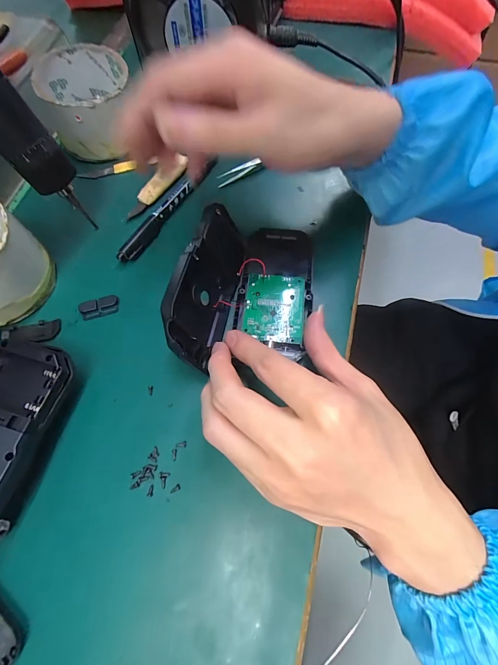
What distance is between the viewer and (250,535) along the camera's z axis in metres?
0.192

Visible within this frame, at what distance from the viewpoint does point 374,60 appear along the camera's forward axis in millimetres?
374

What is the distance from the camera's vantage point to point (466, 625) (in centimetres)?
16.6

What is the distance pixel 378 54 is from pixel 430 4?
82 millimetres

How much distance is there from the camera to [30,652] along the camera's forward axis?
0.557 feet

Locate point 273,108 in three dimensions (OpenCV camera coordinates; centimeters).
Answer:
(1.3, -12.4, 17.7)

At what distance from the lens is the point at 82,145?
29.2cm

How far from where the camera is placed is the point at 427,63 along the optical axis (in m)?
0.416

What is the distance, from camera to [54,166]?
0.223 metres

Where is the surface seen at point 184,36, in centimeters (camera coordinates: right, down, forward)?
(-5.6, -25.5, 27.5)

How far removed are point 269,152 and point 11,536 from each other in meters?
0.275

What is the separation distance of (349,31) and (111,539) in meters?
0.568

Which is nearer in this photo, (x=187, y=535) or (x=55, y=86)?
(x=187, y=535)

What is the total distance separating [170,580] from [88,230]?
268mm

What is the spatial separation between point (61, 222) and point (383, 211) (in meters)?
0.273

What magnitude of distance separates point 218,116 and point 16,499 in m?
0.255

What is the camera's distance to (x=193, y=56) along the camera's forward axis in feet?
0.559

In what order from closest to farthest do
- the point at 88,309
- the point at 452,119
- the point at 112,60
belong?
the point at 452,119 < the point at 88,309 < the point at 112,60

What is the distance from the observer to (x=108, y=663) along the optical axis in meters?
0.168

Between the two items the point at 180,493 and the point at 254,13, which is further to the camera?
the point at 254,13

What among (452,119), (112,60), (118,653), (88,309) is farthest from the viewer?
(112,60)

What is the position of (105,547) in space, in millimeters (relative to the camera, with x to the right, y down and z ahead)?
(-86, 129, 190)
